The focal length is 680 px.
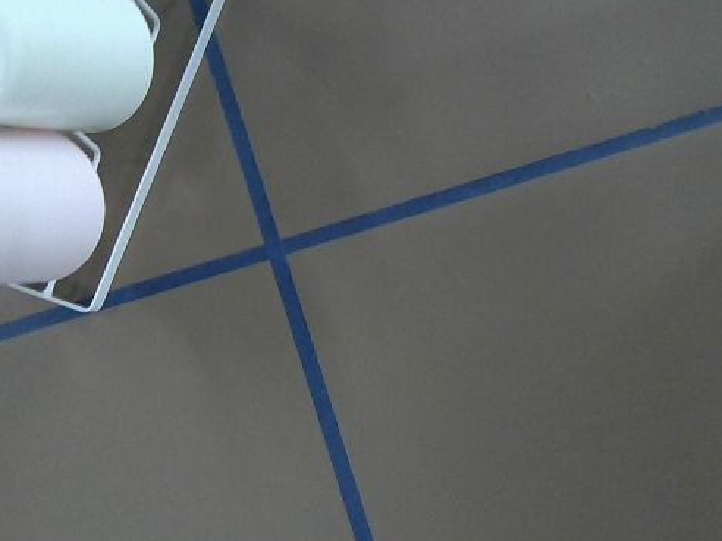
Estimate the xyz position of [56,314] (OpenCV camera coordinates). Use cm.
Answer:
(-18.1, 2.6, 39.8)

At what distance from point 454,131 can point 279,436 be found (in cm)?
20.6

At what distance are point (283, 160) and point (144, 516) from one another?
0.223 metres

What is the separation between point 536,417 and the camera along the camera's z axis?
1.296ft

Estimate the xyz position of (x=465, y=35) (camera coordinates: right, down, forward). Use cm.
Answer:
(6.3, -14.1, 41.1)

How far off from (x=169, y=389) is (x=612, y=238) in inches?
10.72

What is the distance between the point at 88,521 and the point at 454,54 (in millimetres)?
348

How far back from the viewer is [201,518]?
1.282 ft

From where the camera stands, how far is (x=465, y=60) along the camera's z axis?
410 millimetres

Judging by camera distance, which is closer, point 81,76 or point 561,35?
point 81,76

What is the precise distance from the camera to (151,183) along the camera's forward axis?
15.93 inches

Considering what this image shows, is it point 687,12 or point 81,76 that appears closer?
point 81,76

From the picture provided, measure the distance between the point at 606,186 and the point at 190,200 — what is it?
24.6 centimetres

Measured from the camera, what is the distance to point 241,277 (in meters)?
0.401

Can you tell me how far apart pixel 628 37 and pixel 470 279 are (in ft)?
0.569

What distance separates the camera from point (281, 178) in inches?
15.96

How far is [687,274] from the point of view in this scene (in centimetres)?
40.0

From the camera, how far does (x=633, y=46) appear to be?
0.410m

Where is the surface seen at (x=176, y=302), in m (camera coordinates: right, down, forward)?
(-0.109, 0.019, 0.400)

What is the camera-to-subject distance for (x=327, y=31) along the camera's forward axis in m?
0.412

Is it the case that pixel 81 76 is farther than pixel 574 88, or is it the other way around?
pixel 574 88
